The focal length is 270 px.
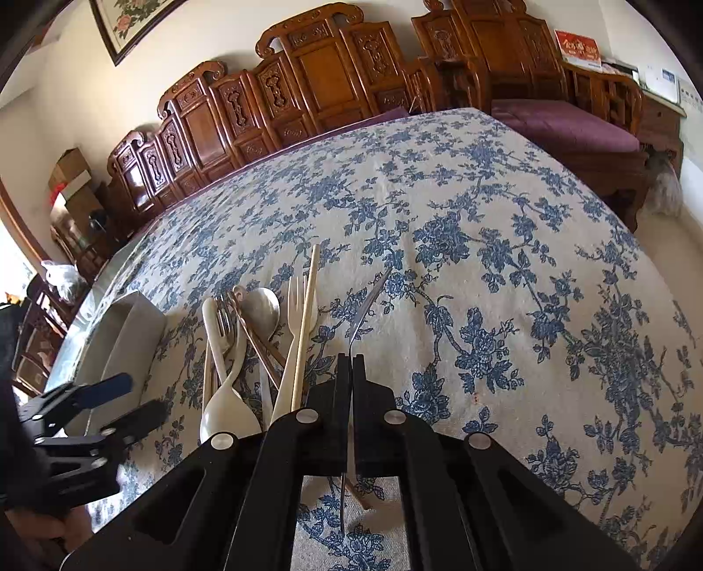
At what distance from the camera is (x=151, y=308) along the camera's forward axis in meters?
0.27

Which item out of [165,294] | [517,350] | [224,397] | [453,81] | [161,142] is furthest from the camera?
[161,142]

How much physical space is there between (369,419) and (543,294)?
0.499 feet

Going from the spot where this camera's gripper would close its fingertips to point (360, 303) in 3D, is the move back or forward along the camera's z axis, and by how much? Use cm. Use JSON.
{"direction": "forward", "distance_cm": 7.4}

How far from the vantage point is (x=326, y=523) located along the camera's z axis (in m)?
0.11

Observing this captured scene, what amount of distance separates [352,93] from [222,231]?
0.98 metres

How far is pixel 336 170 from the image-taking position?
0.40 meters

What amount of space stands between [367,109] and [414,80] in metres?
0.35

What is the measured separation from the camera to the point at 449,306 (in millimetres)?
175

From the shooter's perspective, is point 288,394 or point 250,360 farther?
point 250,360

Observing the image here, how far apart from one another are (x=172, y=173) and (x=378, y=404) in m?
1.77

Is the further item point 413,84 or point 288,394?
point 413,84

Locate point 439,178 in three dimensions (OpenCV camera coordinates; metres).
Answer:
(0.105, -0.138, 0.284)

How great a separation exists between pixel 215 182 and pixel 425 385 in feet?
4.75

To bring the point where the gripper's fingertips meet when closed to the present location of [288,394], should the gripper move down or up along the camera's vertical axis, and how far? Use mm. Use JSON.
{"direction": "down", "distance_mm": 23}

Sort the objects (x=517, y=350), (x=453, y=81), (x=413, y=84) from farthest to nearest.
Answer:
(x=413, y=84) > (x=453, y=81) > (x=517, y=350)

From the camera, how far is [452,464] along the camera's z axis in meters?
0.06

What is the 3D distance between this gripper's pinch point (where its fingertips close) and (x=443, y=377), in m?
0.06

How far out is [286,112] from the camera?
3.365 feet

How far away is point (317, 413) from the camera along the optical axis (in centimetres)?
7.9

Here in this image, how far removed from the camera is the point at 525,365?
0.426ft

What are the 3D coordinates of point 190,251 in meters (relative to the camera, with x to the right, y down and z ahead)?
(-0.273, -0.077, 0.400)

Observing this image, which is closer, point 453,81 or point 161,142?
point 453,81

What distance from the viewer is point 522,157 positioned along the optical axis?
0.27 metres

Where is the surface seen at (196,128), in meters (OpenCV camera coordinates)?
(-0.831, -0.912, 1.085)

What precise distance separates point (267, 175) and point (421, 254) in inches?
17.28

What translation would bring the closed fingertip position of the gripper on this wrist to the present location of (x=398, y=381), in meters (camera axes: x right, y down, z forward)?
(0.028, 0.014, 0.025)
